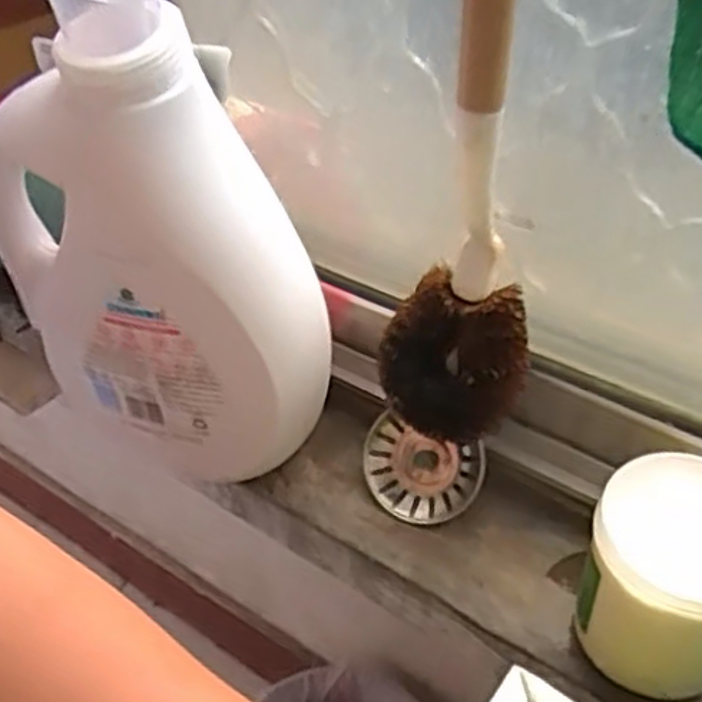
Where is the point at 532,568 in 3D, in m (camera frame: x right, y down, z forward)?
(0.105, 0.126, 0.509)

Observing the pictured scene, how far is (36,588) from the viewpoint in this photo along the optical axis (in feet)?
1.012

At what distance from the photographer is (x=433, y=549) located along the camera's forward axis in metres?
0.521

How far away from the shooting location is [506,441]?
532 millimetres

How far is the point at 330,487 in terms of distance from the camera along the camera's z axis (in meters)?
0.555

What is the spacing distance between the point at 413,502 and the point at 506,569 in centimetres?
6.8

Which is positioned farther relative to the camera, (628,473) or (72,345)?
(72,345)

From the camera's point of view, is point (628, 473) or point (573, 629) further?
point (573, 629)

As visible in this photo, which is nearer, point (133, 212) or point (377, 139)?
point (133, 212)

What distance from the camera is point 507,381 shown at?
0.458 m

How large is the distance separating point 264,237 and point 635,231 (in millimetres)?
265

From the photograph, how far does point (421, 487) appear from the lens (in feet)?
1.772

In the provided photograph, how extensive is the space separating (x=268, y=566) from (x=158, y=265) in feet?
2.081

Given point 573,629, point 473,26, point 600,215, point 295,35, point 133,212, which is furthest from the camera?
point 295,35

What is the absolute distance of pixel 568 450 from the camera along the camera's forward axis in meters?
0.511

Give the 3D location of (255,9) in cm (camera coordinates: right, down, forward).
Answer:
(-7.3, -26.1, 67.0)

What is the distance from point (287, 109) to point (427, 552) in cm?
37.5

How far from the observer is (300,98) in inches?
27.26

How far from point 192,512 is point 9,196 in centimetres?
59.4

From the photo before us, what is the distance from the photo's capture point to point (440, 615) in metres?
0.503

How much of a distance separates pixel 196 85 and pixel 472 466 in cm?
26.9

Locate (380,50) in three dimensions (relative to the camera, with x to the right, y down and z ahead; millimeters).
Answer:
(21, -214, 630)

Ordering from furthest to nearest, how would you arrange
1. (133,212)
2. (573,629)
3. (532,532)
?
(532,532), (573,629), (133,212)
